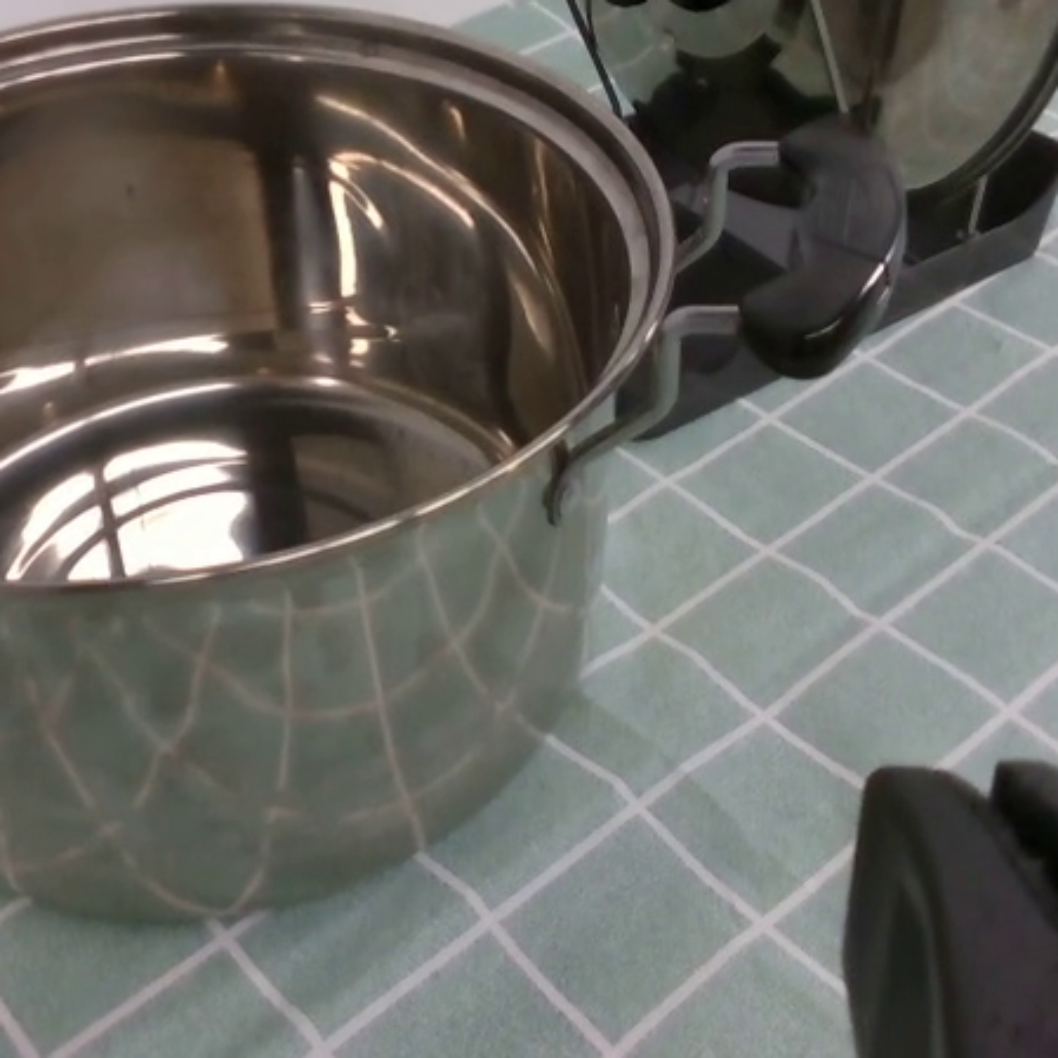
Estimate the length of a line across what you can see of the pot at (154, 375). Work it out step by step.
Physical size ≈ 24.1 cm
Edges: (285, 8), (285, 903)
Apparent size = 903 − 8 = 895 px
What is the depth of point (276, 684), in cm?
26.8
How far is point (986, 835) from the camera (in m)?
0.10
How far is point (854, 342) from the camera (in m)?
0.25
